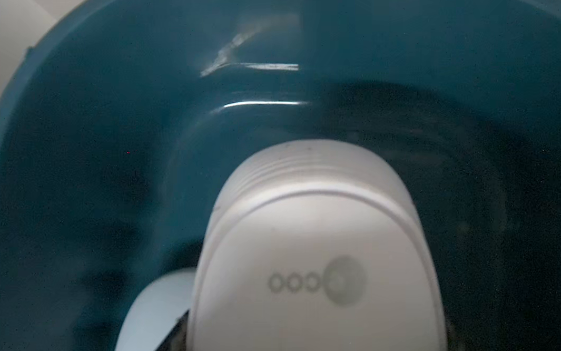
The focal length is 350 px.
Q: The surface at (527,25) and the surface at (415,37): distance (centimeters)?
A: 2.8 centimeters.
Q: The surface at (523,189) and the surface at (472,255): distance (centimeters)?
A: 2.8 centimeters.
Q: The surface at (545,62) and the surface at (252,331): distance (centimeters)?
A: 9.4 centimeters.
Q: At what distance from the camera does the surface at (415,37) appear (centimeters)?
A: 9.4 centimeters.
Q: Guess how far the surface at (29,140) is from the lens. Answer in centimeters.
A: 10.1 centimeters.
